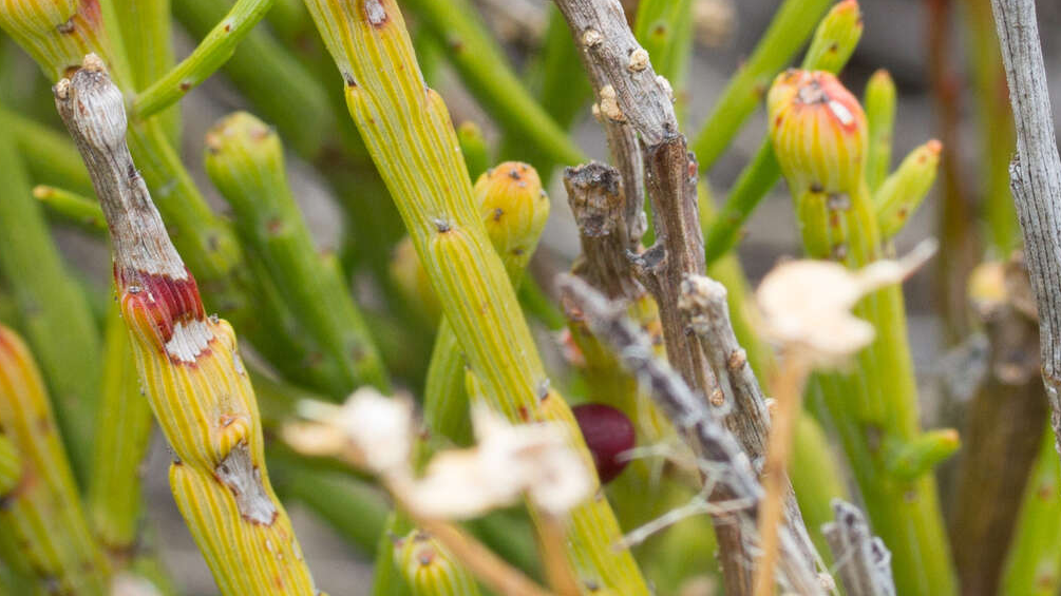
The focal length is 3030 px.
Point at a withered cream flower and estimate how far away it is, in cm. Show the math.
Position in the image: (452, 470)
Endpoints: (284, 428), (595, 484)
Size in pixels = sqrt((595 - 284)^2 + (484 - 428)^2) = 316 px
Actual size ≈ 1.5 cm
Distance from the camera = focal length * actual size / size in pixels = 3030 * 1.5 / 316 = 14.4 cm
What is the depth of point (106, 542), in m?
0.247
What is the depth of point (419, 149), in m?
0.195
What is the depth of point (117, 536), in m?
0.247
